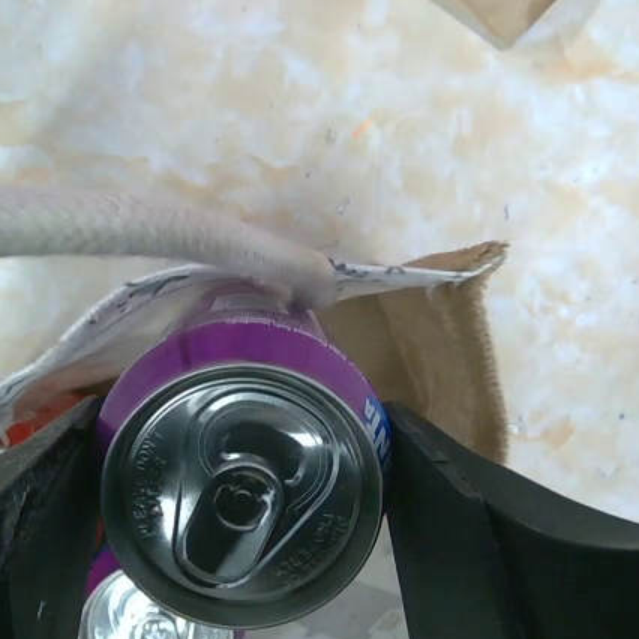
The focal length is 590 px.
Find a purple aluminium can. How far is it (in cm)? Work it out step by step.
Location: (245, 435)
Edges: (131, 578), (353, 366)
Size in pixels = √((353 − 131)² + (578 − 366)²) = 307 px
Actual size ≈ 6.2 cm
Depth = focal length × actual size ÷ size in pixels = 590 × 6.2 ÷ 307 = 11.9 cm
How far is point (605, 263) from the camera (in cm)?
32.6
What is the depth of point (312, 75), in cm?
31.7
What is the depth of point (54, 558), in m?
0.099
